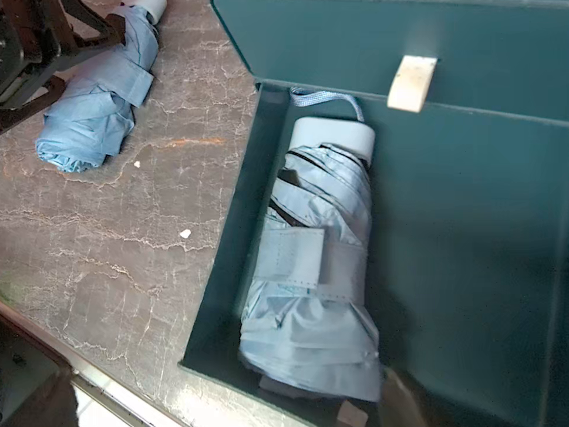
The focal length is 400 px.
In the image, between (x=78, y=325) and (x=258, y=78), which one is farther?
(x=78, y=325)

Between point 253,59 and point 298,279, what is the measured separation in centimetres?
11.7

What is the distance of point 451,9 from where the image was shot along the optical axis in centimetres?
14.7

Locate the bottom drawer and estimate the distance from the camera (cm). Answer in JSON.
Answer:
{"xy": [518, 251], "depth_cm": 25.9}

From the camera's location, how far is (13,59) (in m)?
0.205

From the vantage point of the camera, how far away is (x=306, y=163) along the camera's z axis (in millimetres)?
256

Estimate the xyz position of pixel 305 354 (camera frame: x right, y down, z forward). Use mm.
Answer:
(9, 68, 222)

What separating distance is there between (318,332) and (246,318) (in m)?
0.048

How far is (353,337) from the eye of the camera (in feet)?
0.734

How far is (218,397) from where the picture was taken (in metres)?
0.280

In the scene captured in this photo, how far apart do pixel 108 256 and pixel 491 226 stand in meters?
0.279

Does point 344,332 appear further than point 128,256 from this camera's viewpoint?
No

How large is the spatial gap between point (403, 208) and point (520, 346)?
0.302ft

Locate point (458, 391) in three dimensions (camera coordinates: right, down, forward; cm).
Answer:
(9.4, 9.1, 25.1)

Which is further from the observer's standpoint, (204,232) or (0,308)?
(0,308)

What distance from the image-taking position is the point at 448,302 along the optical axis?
0.859 ft

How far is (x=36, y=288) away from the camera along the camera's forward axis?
13.05 inches

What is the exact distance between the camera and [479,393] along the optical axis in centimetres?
24.9
